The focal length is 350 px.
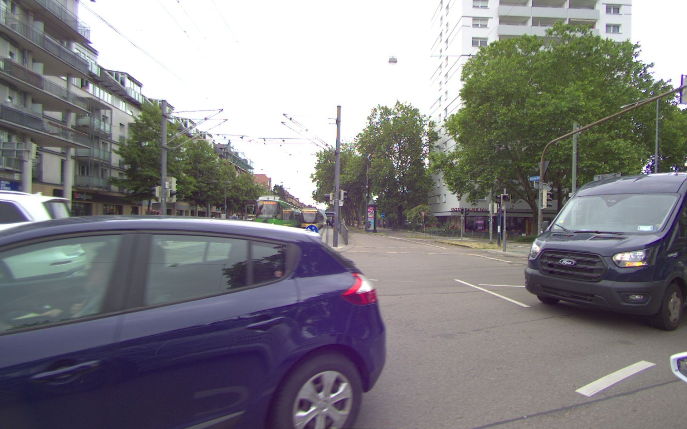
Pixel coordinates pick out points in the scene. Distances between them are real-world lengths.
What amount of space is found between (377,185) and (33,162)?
42.8m

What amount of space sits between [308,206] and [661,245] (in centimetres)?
4603

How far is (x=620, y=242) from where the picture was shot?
16.2 feet

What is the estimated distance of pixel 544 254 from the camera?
588 centimetres

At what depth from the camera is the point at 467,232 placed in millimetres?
46113

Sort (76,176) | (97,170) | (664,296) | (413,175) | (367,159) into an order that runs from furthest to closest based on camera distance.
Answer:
(367,159) > (413,175) > (97,170) > (76,176) > (664,296)

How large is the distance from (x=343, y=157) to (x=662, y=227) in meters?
69.7

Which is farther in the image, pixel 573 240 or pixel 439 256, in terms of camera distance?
pixel 439 256

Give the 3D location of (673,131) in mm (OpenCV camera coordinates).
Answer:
(29147, -7321, 31401)

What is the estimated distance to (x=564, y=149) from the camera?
94.1 feet

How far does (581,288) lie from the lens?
530 cm

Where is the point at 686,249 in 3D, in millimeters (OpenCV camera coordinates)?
(5281, 481, 5464)

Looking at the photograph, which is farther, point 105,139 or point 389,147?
point 389,147

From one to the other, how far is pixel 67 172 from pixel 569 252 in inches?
1333

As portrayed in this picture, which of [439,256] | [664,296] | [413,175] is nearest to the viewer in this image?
[664,296]

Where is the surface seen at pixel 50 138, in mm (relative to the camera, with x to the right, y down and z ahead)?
(-21948, -5577, 26160)

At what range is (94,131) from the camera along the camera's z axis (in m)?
35.5

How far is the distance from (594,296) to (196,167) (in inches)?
2192

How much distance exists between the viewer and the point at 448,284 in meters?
8.39

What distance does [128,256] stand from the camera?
1816mm

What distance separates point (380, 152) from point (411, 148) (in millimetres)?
5229

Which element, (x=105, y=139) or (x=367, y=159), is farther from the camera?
(x=367, y=159)

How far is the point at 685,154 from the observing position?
1750 inches
